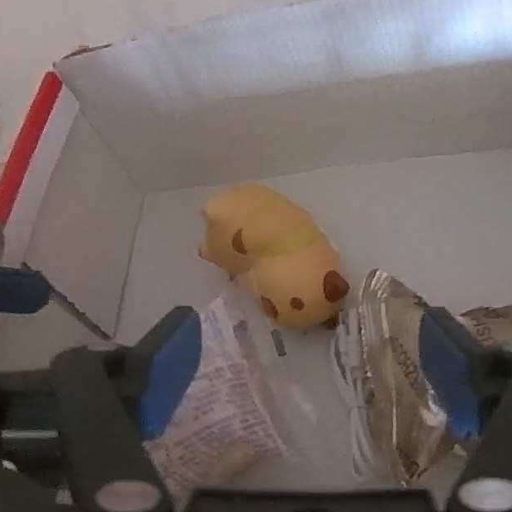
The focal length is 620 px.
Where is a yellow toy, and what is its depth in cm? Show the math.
Location: (268, 244)
Endpoints: (212, 197), (339, 308)
Apparent size = √((339 - 212)² + (308 - 197)²) = 169 px
Physical size ≈ 7.7 cm
Depth = focal length · physical size / apparent size = 620 · 7.7 / 169 = 28.2 cm
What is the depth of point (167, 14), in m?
0.494
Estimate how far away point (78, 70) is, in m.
0.294
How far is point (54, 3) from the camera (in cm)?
58.0
